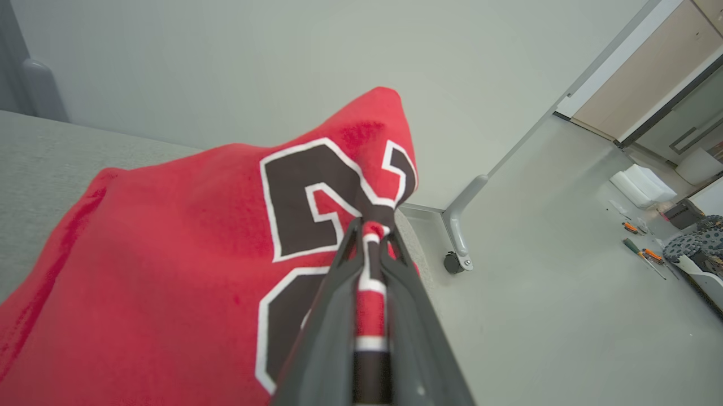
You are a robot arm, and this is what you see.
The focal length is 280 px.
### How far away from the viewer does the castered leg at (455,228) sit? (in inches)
~33.2 in

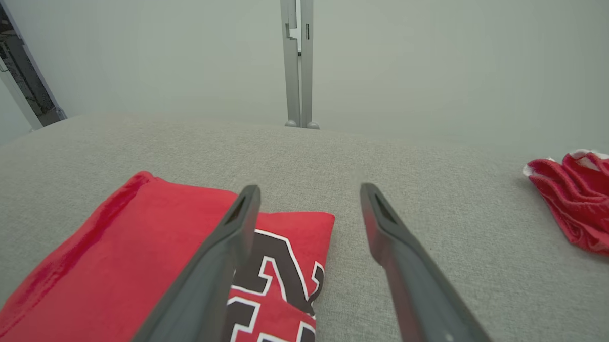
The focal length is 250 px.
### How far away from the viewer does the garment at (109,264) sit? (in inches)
~7.3 in

